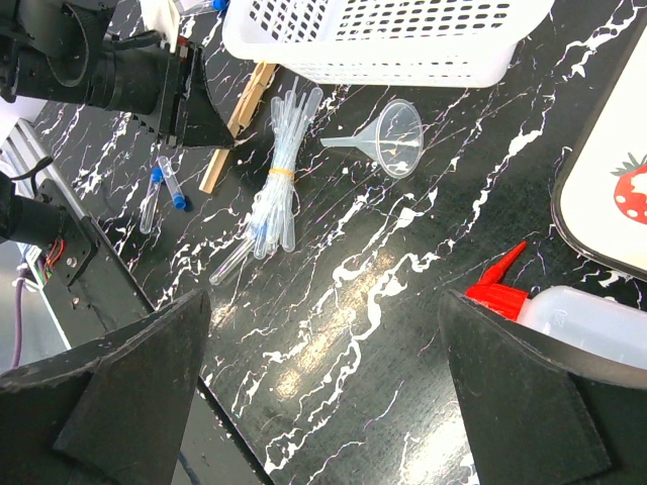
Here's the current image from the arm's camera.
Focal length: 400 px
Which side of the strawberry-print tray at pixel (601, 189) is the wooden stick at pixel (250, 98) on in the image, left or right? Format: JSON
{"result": "left"}
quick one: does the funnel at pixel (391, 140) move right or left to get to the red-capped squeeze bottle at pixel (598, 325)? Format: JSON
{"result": "right"}
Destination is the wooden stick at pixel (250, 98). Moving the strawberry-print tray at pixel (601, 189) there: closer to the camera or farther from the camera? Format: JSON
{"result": "farther"}
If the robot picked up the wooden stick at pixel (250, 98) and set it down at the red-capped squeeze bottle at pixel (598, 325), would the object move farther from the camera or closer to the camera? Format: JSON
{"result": "closer"}
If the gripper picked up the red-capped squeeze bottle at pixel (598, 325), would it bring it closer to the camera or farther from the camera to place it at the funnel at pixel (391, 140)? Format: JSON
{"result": "farther"}
